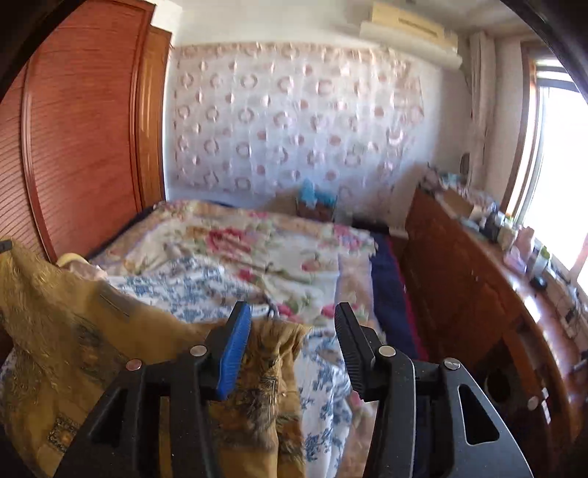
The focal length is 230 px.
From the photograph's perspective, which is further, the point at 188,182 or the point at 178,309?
the point at 188,182

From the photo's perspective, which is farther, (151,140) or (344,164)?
(344,164)

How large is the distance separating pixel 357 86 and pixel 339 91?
6.62 inches

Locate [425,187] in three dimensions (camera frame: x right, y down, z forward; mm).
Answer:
(1265, -606, 1824)

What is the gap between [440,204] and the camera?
5.037 ft

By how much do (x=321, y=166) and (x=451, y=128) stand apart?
142.2cm

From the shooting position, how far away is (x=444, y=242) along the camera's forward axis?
1.429 meters

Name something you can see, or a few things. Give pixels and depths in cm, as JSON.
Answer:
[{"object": "sideboard", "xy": [474, 279], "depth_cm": 104.7}, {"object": "patterned curtain", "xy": [294, 121], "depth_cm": 175.9}]

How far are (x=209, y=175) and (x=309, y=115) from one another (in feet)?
3.720

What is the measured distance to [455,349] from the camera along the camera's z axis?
1057 mm

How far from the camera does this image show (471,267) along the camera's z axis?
1.093m

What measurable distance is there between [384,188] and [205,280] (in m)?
1.986

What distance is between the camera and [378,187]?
201.8 cm

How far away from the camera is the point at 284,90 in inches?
63.00

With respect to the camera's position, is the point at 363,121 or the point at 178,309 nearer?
the point at 178,309

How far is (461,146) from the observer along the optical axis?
1635 mm

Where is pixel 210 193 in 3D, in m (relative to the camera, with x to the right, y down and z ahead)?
(-0.844, -0.589, 2.178)

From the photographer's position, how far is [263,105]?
5.535 feet
